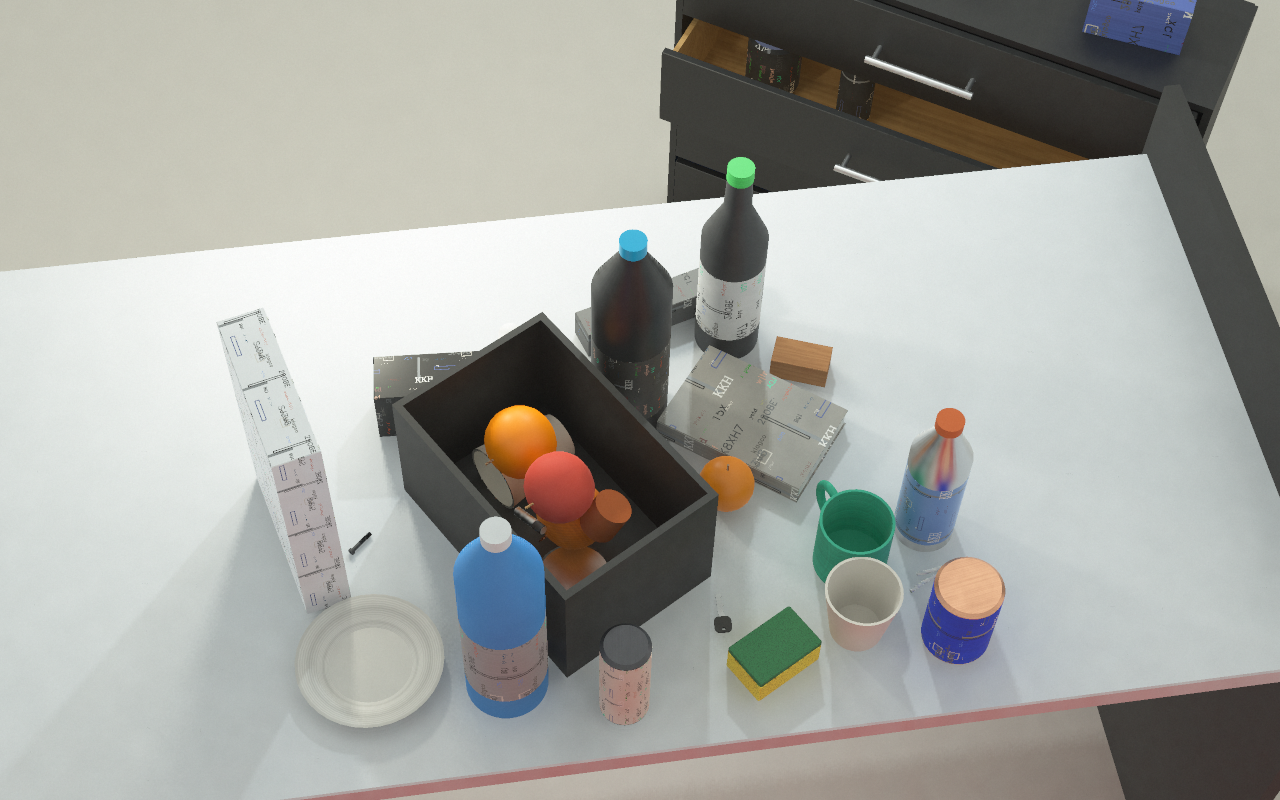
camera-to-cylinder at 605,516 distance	207 centimetres
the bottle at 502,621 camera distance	192 centimetres
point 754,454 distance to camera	226 centimetres
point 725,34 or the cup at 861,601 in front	The cup at 861,601
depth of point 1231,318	235 centimetres
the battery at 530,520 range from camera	214 centimetres
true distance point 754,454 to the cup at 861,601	21 centimetres
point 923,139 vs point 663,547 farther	Point 923,139
